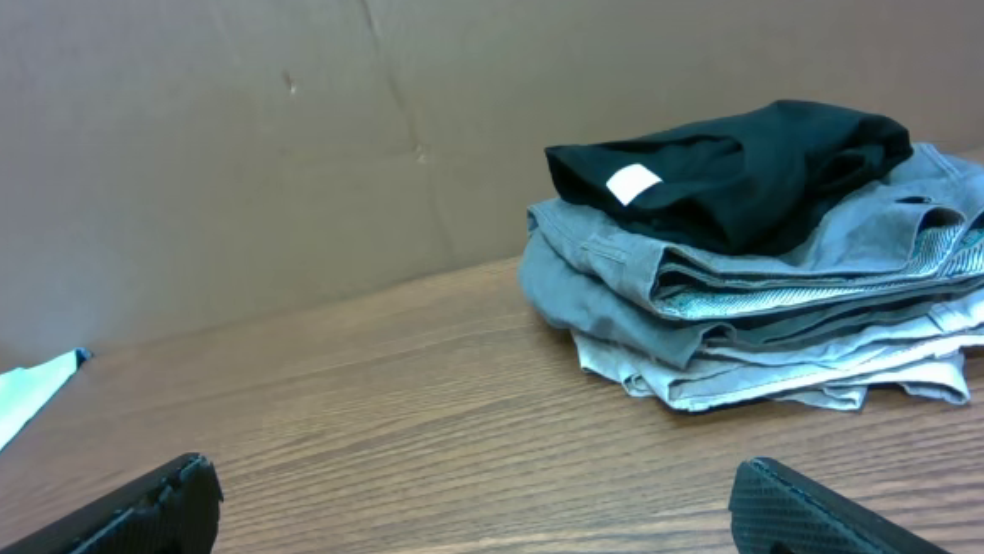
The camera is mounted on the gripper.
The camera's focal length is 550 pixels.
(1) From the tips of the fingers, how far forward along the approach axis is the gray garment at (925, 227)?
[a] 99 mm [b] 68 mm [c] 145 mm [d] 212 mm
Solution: d
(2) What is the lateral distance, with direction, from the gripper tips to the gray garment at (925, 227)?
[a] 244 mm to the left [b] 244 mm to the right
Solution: b
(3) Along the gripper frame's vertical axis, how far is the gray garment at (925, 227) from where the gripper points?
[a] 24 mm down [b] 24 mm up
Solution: a
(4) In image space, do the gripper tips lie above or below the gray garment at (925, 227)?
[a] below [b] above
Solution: a
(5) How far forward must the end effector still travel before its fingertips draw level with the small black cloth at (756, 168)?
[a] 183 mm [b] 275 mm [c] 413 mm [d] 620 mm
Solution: b
